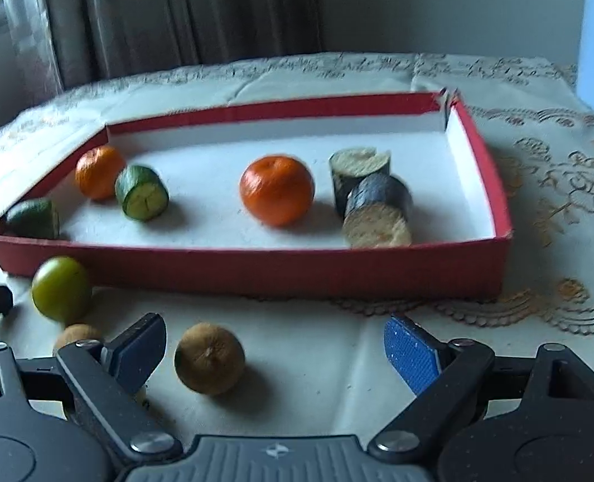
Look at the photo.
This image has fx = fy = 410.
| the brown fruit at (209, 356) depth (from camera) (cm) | 14.8 |
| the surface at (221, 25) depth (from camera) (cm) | 95.9 |
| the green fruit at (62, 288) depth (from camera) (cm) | 18.4 |
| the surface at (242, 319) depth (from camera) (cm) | 19.1 |
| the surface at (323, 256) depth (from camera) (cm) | 17.2 |
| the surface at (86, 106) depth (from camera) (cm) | 56.0 |
